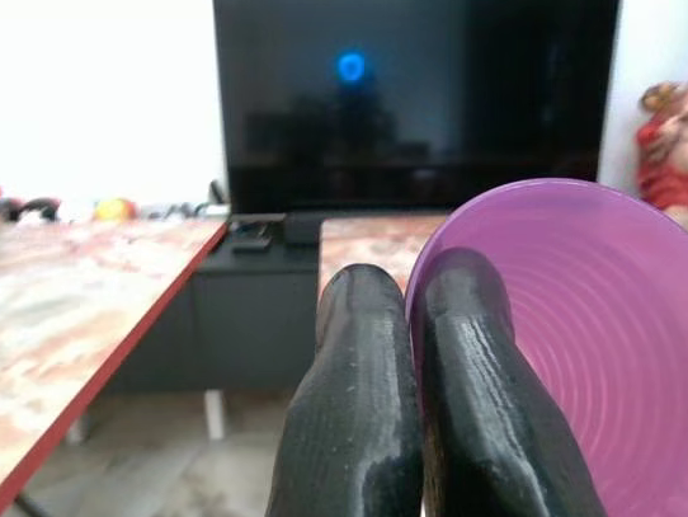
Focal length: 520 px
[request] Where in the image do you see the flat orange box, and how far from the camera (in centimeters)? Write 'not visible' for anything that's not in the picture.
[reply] not visible
